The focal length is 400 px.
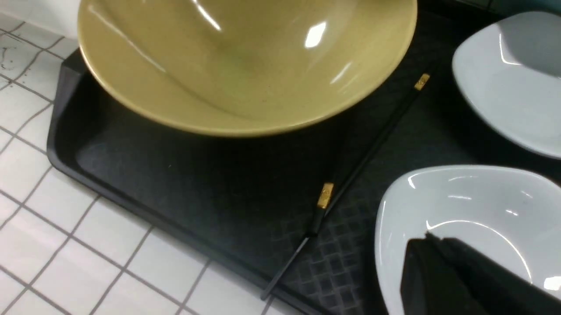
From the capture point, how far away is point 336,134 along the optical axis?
1.021 ft

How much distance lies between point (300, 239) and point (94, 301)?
13.8 cm

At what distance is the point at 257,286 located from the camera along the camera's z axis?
0.256 meters

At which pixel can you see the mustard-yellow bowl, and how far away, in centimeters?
[245,65], 33.0 centimeters

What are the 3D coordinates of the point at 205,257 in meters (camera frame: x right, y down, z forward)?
(-0.056, 0.062, 0.268)

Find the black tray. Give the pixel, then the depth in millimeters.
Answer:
(175,184), 293 millimeters

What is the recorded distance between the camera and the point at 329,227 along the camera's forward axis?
10.86 inches

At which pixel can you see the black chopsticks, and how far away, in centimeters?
(373,144), 30.5 centimeters

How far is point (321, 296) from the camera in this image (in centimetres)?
25.3

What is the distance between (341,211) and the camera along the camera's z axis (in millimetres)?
281

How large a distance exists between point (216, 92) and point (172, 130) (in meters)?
0.046

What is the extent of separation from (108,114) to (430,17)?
296mm

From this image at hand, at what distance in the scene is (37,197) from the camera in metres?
0.291

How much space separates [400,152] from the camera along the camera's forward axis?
0.303 m

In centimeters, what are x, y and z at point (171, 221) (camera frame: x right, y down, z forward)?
(-8.3, 4.0, 28.0)

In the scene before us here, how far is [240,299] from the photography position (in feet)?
0.837

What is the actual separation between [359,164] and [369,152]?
0.043 ft
